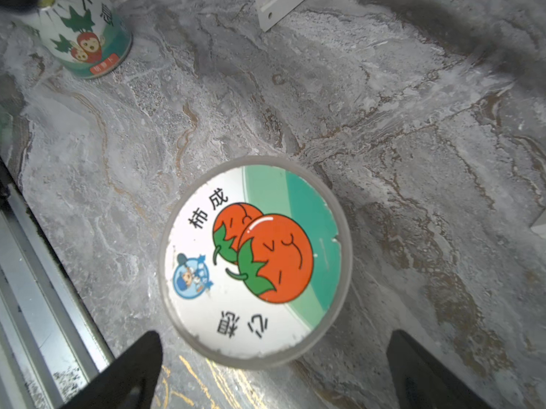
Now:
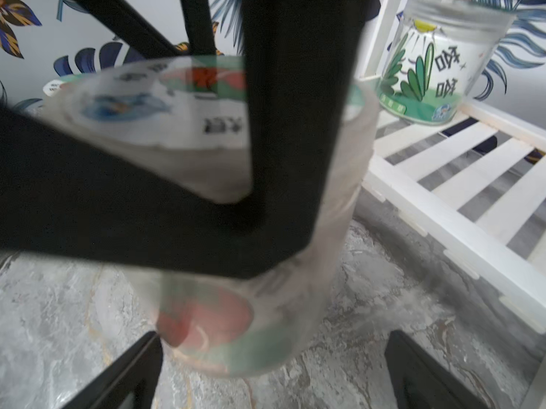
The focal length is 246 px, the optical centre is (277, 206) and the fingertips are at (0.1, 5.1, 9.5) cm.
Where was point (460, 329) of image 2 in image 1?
[519, 96]
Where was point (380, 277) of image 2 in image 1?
[412, 64]
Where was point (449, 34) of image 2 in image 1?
out of view
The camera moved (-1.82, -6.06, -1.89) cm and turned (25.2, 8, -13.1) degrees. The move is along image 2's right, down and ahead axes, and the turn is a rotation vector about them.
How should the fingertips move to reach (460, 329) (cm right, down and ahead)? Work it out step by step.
Match in image 1: (519, 96)
Lens distortion: small, but non-square pixels can throw off triangulation
Depth by eye ≈ 25.2 cm
Right of the camera ≈ 18.8 cm
Down from the camera ≈ 11.9 cm
From the fingertips = (right, down, depth) − fingertips = (18.8, 11.9, 25.2) − (0.1, 5.1, 9.5) = (18.7, 6.8, 15.7) cm
Between the fingers? no
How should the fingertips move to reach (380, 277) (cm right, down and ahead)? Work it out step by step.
Match in image 1: (412, 64)
Lens distortion: small, but non-square pixels can throw off triangulation
Depth by eye ≈ 28.2 cm
Right of the camera ≈ 11.8 cm
Down from the camera ≈ 7.6 cm
From the fingertips = (right, down, depth) − fingertips = (11.8, 7.6, 28.2) − (0.1, 5.1, 9.5) = (11.7, 2.5, 18.7) cm
Between the fingers? no
